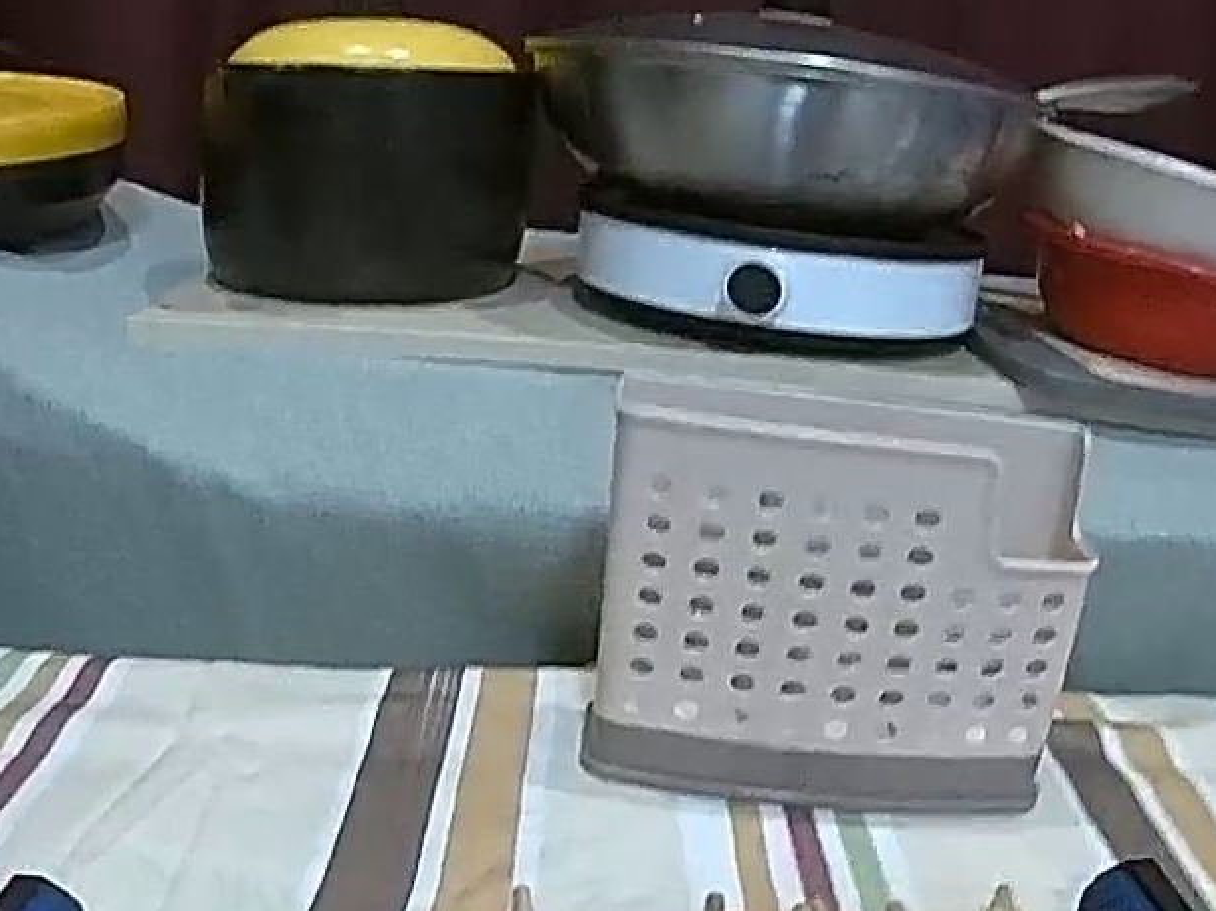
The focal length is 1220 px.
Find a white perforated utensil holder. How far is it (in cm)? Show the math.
Location: (840, 589)
Opposite edges: (607, 578), (1076, 627)
Size in pixels = sqrt((1076 - 607)^2 + (627 - 578)^2) = 472 px
Actual size: about 18.0 cm
Distance = focal length * actual size / size in pixels = 1220 * 18.0 / 472 = 46.5 cm
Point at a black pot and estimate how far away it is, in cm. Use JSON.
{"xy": [367, 133], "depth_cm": 66.5}
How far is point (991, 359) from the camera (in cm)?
70.3
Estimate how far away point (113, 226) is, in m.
0.836
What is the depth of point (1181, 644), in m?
0.608
